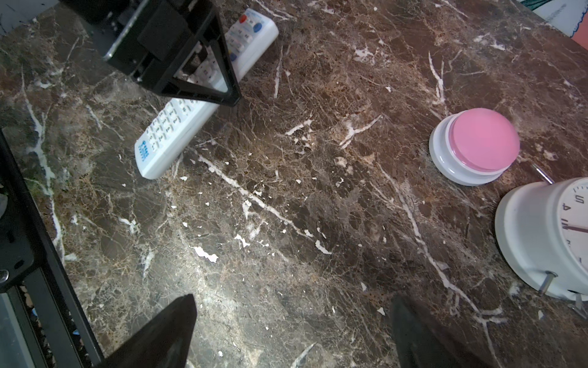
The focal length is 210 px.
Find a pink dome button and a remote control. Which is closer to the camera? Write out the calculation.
Pink dome button: at (484, 142), depth ≈ 22.6 cm
Remote control: at (178, 121), depth ≈ 19.5 cm
Depths: 19.5 < 22.6
Closer: remote control
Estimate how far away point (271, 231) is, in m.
0.243
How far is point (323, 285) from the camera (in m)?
0.227
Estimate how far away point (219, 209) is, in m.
0.251
